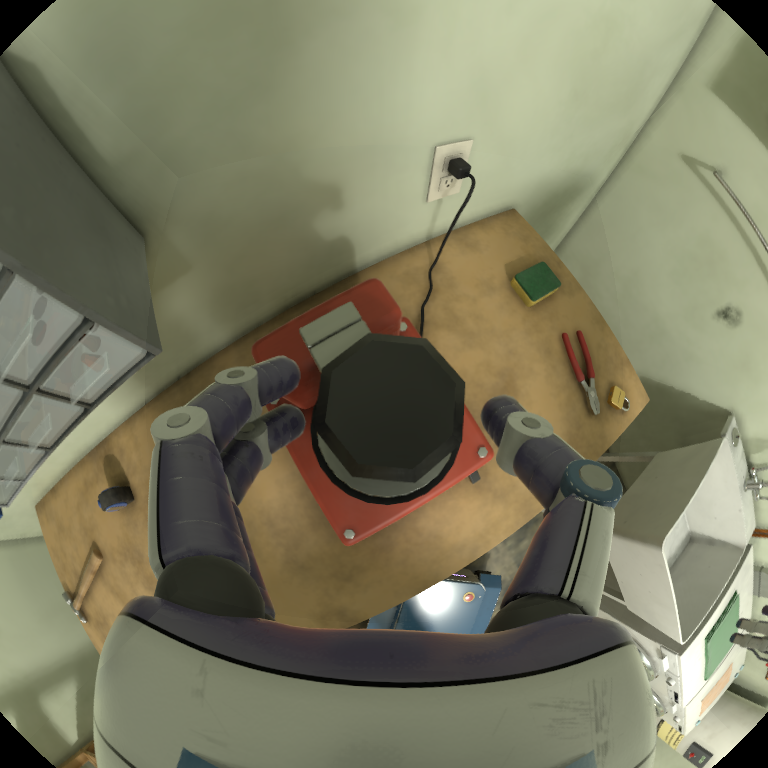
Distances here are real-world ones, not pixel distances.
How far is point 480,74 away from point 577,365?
518mm

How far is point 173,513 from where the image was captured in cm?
4.2

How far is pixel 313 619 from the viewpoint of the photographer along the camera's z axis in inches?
16.18

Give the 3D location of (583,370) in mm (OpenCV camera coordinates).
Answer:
(398, -27, 517)

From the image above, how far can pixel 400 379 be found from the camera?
116 millimetres

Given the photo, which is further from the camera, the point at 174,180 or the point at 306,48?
the point at 174,180

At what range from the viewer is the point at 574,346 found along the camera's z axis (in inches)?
20.81

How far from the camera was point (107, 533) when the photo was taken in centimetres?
42.4

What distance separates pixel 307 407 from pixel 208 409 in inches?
13.22

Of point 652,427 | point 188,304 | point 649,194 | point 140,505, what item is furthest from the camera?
point 652,427

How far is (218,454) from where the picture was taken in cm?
6.9

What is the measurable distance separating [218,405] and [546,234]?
3.766 ft

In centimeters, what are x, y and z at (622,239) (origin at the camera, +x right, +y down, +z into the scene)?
(83.6, -50.7, 75.1)

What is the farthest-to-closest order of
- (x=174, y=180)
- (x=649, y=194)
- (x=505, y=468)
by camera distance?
(x=649, y=194) → (x=174, y=180) → (x=505, y=468)

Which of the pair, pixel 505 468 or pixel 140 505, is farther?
pixel 140 505

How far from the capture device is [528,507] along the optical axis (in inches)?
18.10

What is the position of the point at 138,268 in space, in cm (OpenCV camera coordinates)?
(-22.8, -10.7, 20.4)

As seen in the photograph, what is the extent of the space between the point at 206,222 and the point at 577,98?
2.162 ft

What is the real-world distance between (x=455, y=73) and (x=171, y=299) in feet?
1.565

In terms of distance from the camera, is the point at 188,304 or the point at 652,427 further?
the point at 652,427

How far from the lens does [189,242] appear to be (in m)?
0.284

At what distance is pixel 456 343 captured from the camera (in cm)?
52.5

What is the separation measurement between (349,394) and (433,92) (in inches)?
15.42
